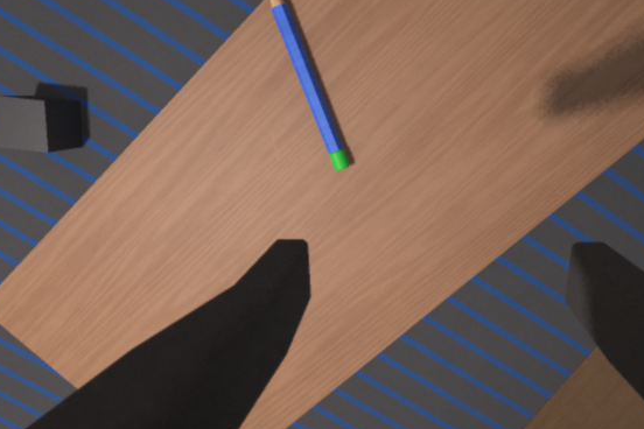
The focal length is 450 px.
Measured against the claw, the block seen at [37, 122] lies left.
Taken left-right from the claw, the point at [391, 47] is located 1.7 centimeters to the left.
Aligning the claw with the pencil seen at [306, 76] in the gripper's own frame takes 6.8 centimeters to the left and 5.0 centimeters up.
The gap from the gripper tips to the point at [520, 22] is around 20.7 centimeters.
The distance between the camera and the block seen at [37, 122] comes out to 26.3 centimeters.
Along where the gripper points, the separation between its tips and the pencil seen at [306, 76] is 16.9 centimeters.
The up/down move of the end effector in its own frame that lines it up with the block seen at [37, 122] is 2.4 centimeters up.
